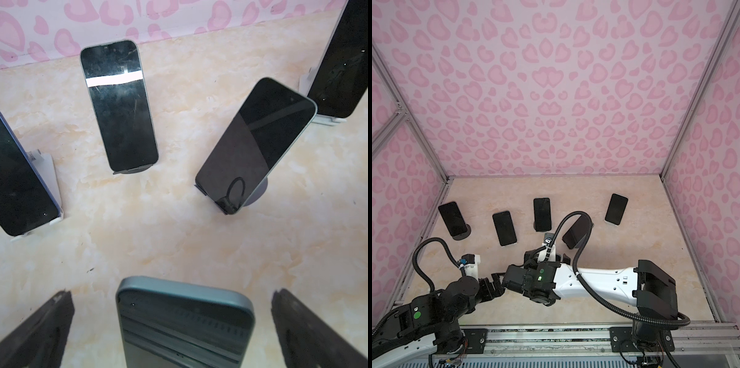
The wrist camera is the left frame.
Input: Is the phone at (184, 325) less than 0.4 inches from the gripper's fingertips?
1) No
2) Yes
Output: 1
